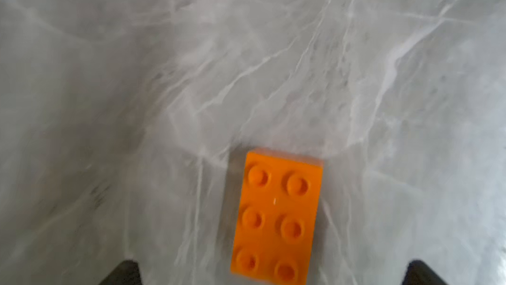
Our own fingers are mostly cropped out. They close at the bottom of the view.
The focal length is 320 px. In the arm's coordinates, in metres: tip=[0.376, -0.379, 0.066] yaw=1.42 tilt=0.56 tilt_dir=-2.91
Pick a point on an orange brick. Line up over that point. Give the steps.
Orange brick: at (277, 219)
Where the gripper would land: (288, 241)
Error right in the picture ≈ -0.005 m
Error up in the picture ≈ 0.007 m
Picture right, in the arm's axes = (cos(yaw), sin(yaw)) = (cos(1.42), sin(1.42)) = (0.150, 0.989)
Picture up, in the arm's axes = (-sin(yaw), cos(yaw)) = (-0.989, 0.150)
Move = error right · picture right + error up · picture up = -0.005 · (0.150, 0.989) + 0.007 · (-0.989, 0.150) = (-0.008, -0.004) m
Target = tip + move = (0.376, -0.379) + (-0.008, -0.004) = (0.368, -0.383) m
Length of the move = √((-0.008)² + (-0.004)²) = 0.009 m
Lined up before moving (within 0.02 m)? 0.009 < 0.02, so yes
